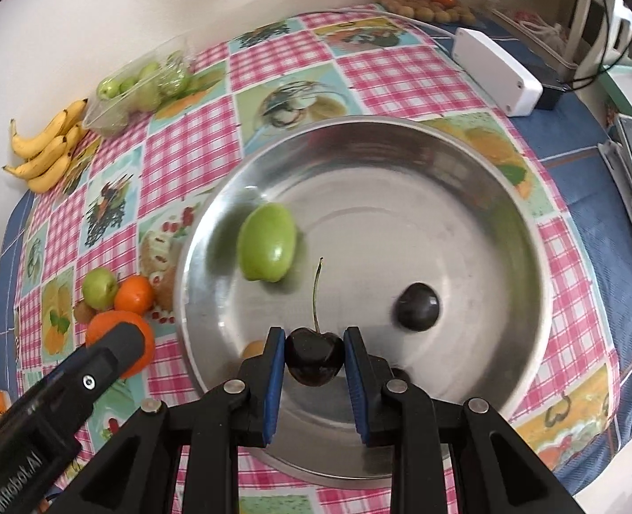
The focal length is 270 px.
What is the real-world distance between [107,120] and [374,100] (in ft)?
1.141

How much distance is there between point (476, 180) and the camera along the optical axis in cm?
15.5

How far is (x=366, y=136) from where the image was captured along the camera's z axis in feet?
0.592

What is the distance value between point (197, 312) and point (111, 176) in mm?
258

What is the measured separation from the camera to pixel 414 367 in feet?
0.489

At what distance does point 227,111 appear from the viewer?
25.3cm

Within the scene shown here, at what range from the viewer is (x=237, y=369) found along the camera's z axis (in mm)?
161

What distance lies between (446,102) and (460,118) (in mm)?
25

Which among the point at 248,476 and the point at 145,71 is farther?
the point at 145,71

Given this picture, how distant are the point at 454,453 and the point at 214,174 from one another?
25.3 cm

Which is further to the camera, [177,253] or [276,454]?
[177,253]

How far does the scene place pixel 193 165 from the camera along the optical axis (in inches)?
9.34

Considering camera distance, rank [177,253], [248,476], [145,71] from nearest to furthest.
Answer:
[248,476], [177,253], [145,71]

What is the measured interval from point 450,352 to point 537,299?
0.208 feet

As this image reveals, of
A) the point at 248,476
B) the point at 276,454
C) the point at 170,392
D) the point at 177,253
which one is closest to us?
the point at 276,454

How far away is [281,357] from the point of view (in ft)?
0.338

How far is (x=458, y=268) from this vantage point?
16.2 cm

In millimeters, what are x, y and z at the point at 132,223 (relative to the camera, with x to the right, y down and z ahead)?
(-187, -36, 232)

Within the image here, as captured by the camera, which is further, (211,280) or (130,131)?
(130,131)

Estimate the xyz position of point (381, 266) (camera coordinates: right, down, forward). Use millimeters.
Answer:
(42, 6, 174)

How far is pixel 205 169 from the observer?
23.1cm

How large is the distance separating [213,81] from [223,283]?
0.910ft

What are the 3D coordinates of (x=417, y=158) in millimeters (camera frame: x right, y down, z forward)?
(73, -71, 176)
